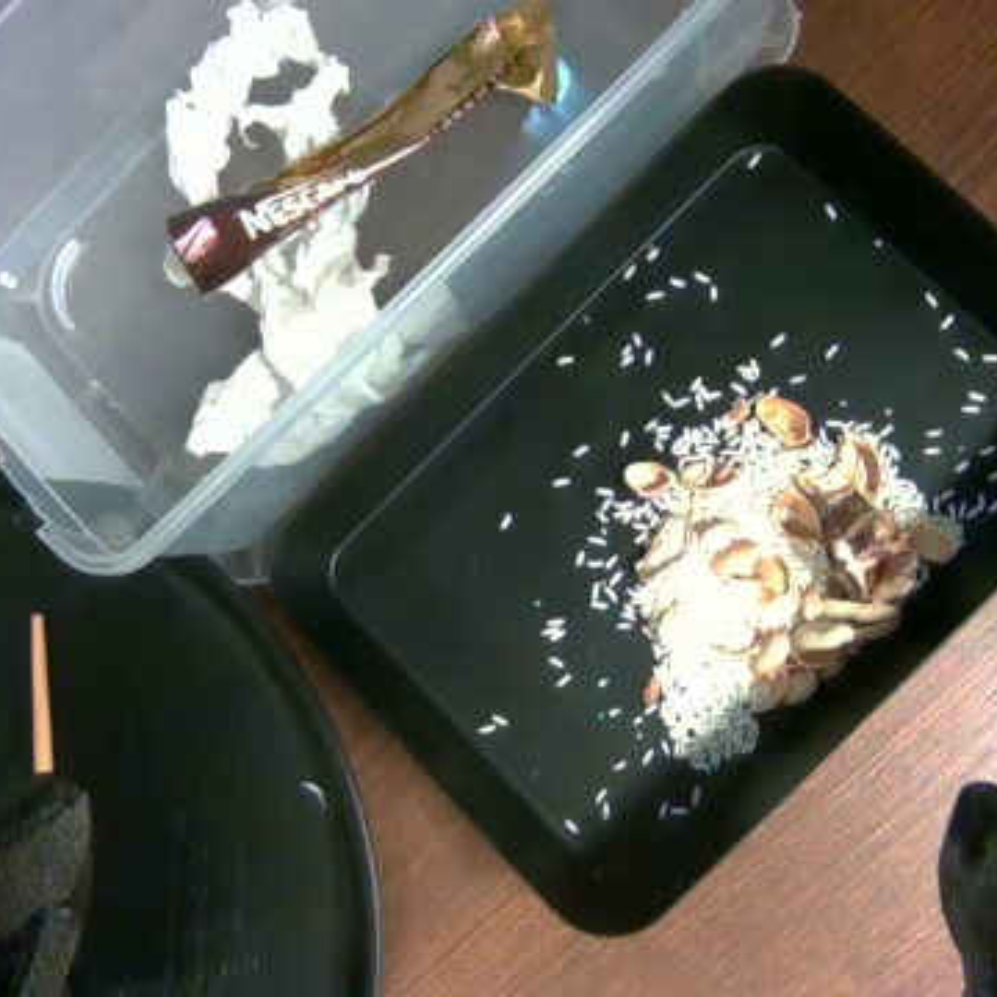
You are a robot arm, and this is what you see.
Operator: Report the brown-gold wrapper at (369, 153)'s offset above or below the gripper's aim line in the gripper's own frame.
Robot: up 4.7 cm
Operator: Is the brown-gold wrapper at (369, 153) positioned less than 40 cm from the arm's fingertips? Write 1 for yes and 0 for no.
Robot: 1
